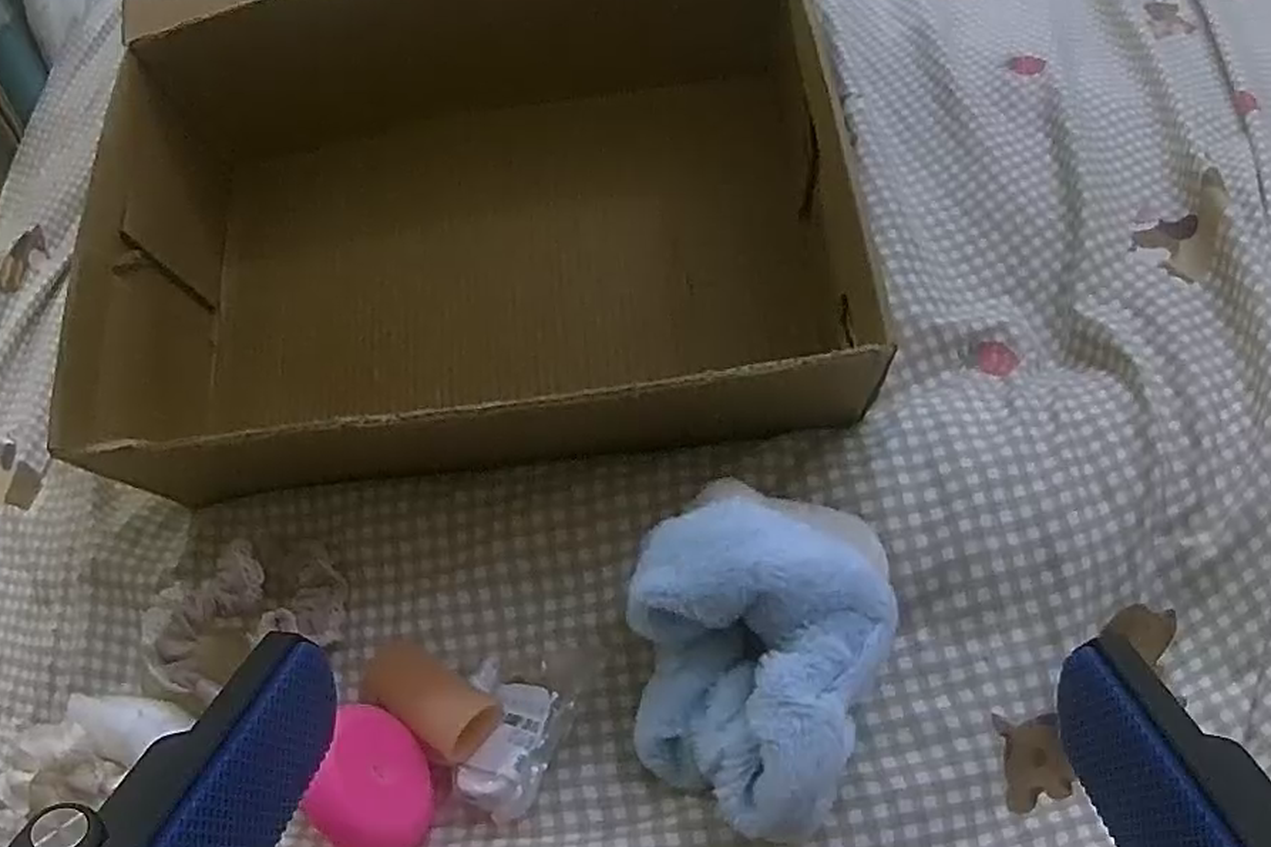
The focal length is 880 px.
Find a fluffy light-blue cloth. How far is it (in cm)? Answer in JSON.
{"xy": [762, 678], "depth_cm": 21.3}
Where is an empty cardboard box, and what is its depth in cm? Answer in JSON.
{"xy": [481, 429], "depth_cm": 25.8}
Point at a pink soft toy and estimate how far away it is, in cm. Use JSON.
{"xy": [375, 785], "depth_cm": 22.3}
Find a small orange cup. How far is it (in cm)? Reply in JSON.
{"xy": [431, 692], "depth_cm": 24.9}
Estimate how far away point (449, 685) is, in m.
0.250
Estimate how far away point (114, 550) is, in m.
0.292
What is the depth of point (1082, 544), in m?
0.260
